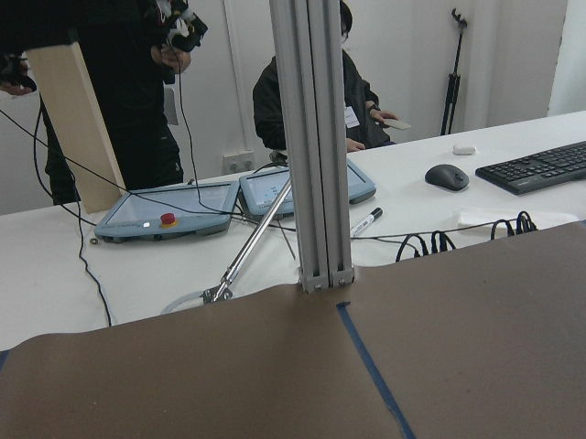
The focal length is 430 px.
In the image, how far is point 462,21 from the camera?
7.862 ft

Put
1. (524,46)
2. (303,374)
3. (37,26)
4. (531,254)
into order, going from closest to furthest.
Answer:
1. (303,374)
2. (531,254)
3. (37,26)
4. (524,46)

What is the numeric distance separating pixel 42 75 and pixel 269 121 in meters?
0.890

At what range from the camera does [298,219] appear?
1.646 feet

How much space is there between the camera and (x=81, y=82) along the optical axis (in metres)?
0.945

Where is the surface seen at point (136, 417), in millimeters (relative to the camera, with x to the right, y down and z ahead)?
(-151, 189, 411)

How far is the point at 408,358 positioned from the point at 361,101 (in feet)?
4.872

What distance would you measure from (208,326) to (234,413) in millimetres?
133

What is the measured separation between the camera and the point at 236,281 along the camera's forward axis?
2.513 ft

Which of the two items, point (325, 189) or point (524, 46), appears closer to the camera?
point (325, 189)

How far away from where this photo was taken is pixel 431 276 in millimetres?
555

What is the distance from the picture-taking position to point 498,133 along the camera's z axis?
51.23 inches

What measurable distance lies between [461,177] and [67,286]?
873mm

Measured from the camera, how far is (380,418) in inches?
15.12

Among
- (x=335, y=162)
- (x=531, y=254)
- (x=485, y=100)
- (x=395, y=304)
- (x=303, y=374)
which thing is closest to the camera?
(x=303, y=374)

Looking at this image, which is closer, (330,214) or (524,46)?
(330,214)

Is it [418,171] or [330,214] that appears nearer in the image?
[330,214]

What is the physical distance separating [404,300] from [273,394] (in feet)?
0.656

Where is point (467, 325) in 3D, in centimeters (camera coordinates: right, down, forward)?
(19.4, 11.5, 47.4)

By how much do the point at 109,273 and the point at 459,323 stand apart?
2.142 ft

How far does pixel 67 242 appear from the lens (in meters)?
0.957

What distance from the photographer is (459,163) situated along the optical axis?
113.2cm

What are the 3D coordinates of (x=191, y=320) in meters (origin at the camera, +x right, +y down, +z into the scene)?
(-0.126, 0.122, 0.527)
